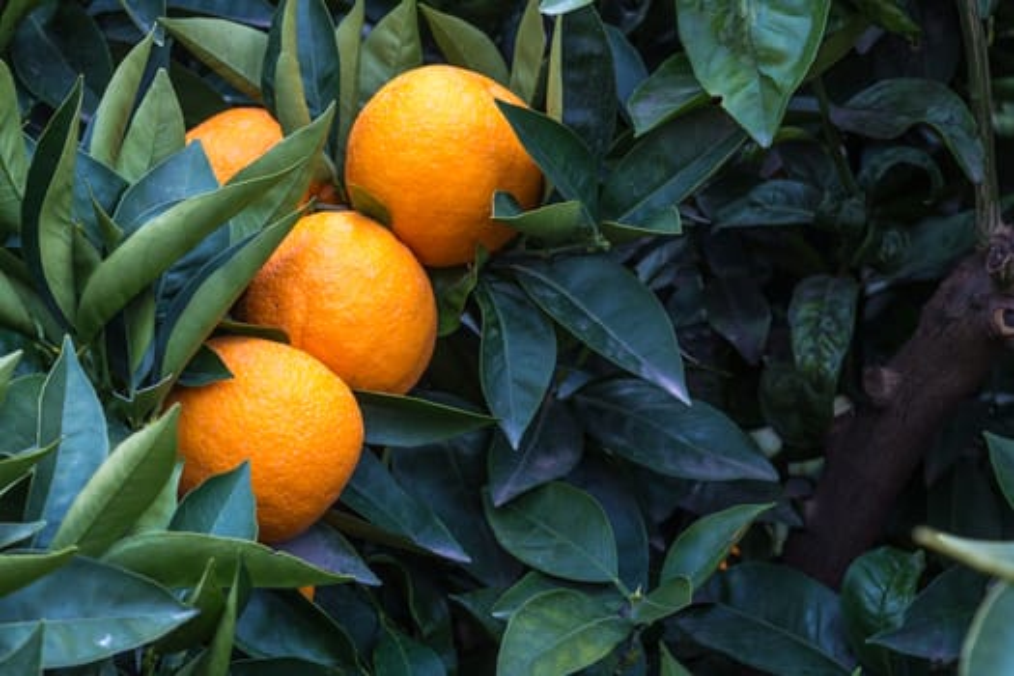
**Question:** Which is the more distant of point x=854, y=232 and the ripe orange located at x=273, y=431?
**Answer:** point x=854, y=232

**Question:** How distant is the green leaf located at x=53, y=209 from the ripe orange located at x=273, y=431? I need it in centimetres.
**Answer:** 11.8 cm

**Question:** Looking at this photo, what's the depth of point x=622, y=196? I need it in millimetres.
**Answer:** 995 mm

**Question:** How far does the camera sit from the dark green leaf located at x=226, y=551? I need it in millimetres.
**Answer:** 802 mm

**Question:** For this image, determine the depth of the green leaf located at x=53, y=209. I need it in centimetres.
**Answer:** 86.0 cm

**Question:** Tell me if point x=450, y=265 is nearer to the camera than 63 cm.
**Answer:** no

